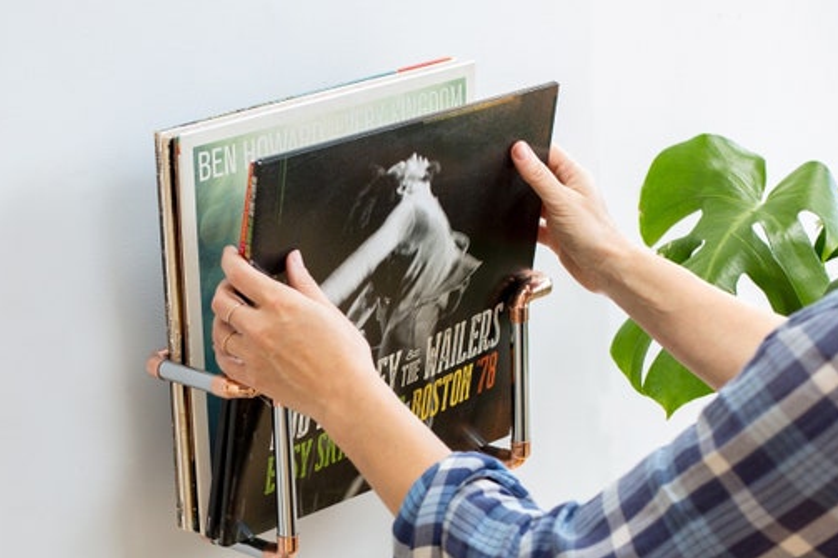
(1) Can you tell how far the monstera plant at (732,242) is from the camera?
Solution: 199.3cm
